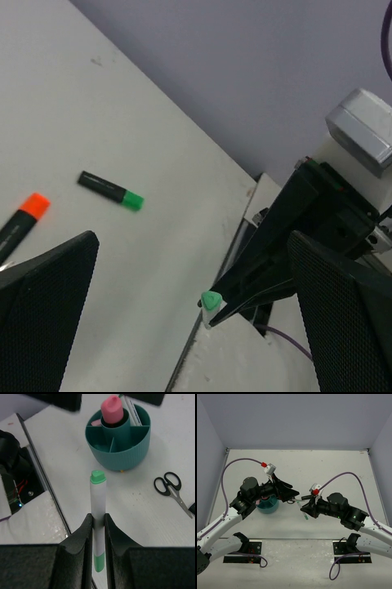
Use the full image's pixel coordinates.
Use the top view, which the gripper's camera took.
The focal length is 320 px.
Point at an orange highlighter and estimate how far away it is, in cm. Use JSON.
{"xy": [14, 231], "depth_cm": 37.5}
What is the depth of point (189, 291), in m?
0.503
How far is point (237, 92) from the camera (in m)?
0.731
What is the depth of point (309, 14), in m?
0.601
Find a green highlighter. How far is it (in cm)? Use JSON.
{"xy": [110, 189], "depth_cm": 49.1}
